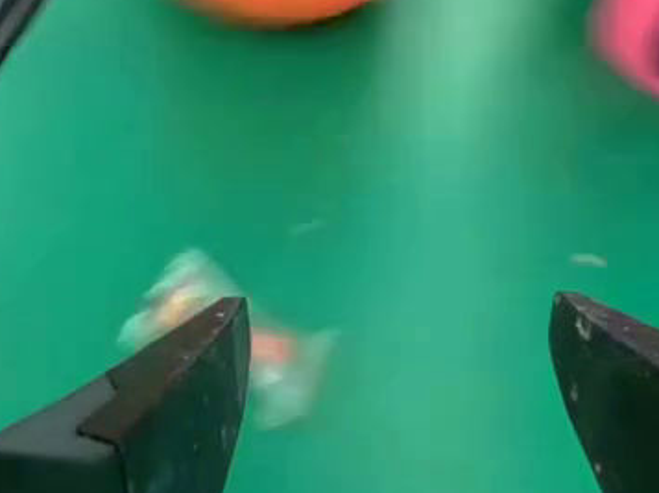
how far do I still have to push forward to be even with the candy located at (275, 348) I'd say 9.9 centimetres.
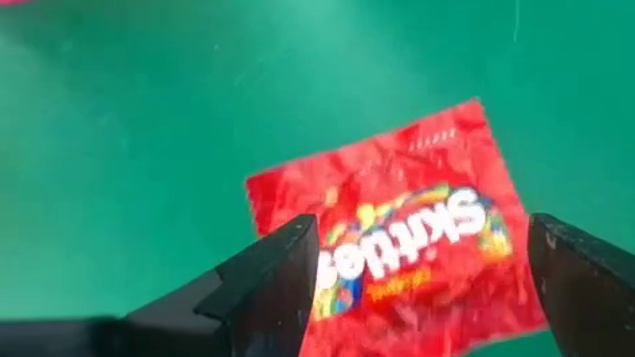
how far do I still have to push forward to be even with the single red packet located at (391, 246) I'd say 2.5 centimetres.
